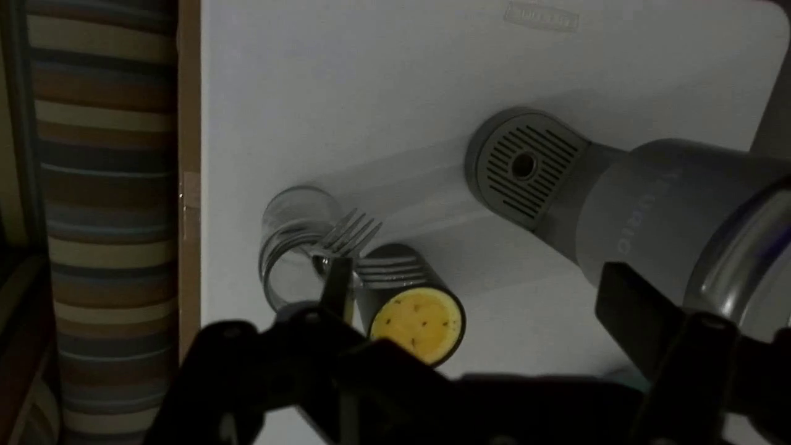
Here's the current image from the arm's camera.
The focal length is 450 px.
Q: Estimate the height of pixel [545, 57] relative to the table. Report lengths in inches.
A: Its height is 0.0 inches.
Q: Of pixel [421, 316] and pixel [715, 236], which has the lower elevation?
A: Pixel [421, 316] is lower.
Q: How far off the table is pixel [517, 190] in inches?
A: It's 0.6 inches up.
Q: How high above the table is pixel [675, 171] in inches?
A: Its height is 8.7 inches.
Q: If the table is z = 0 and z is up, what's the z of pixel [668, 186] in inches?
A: It's 8.9 inches up.
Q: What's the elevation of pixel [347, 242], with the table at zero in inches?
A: Its height is 5.7 inches.
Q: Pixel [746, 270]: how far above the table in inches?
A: It's 11.3 inches up.
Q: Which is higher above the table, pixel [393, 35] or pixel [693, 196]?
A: Pixel [693, 196] is higher.
